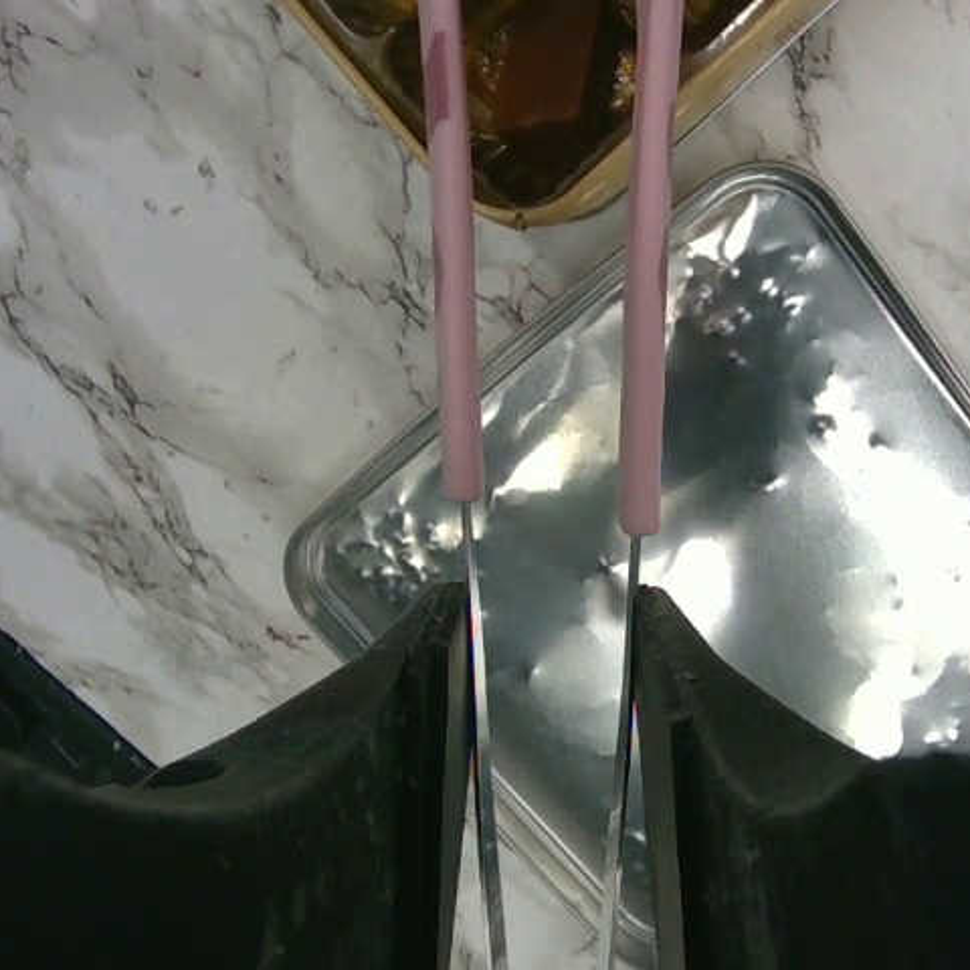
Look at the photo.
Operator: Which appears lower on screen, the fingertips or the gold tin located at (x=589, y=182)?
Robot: the fingertips
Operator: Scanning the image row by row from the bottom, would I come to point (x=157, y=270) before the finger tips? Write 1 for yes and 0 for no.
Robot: 0
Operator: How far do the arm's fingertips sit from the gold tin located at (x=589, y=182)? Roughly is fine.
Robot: about 8 centimetres
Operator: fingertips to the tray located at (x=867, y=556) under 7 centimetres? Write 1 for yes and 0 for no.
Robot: 0
